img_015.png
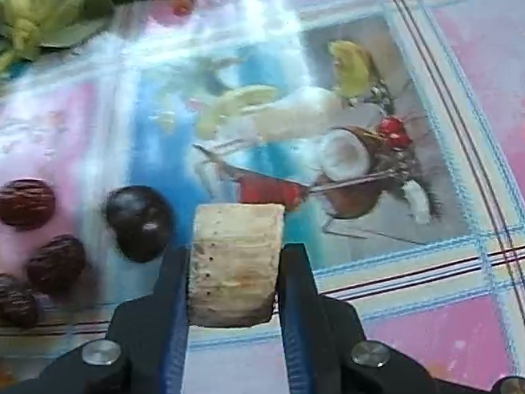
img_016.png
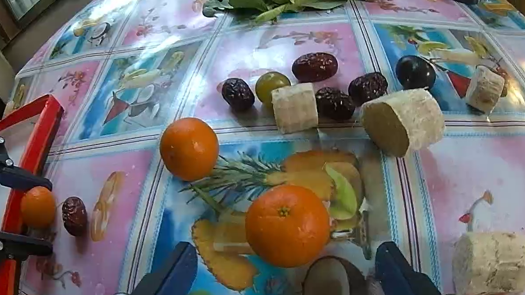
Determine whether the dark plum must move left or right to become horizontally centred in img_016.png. left
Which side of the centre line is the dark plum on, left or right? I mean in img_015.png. left
